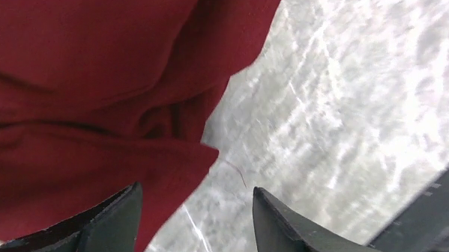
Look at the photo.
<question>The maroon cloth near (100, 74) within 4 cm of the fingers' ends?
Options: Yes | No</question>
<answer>No</answer>
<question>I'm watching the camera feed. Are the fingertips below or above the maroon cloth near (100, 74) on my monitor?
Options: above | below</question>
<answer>below</answer>
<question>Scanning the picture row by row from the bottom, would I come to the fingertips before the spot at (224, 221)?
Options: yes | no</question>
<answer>no</answer>
